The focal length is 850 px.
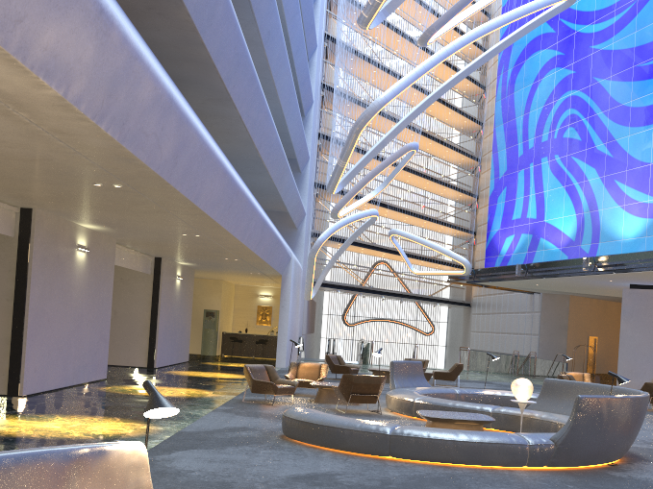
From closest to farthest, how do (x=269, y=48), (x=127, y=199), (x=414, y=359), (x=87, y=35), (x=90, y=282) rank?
(x=87, y=35) < (x=127, y=199) < (x=90, y=282) < (x=269, y=48) < (x=414, y=359)

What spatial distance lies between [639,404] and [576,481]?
6.91 feet

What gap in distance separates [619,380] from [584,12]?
27.0m

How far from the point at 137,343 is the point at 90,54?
19726 mm

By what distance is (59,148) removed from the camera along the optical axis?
994 cm

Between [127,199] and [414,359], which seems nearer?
[127,199]

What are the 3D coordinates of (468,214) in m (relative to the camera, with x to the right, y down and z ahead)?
(9.97, -2.07, 59.64)

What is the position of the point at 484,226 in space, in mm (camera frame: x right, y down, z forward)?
(10812, -1244, 58273)

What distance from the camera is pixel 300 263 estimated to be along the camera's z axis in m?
39.1

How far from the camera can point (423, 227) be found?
58.1 metres

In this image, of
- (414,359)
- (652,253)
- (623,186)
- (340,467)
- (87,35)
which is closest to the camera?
(87,35)

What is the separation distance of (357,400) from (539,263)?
18629mm

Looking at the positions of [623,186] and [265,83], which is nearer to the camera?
[265,83]

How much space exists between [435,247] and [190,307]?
484 inches

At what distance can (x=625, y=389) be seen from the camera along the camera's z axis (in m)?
13.2

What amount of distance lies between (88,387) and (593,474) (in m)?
11.6

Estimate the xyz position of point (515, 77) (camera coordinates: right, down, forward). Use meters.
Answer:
(8.88, -7.80, 40.33)

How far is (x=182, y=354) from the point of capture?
30.4 meters

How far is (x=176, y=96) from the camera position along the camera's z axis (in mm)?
10556

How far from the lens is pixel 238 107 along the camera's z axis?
1802 cm

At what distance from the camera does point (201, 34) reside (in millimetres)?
13587

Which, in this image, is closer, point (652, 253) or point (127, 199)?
point (127, 199)

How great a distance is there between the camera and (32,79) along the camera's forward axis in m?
7.06
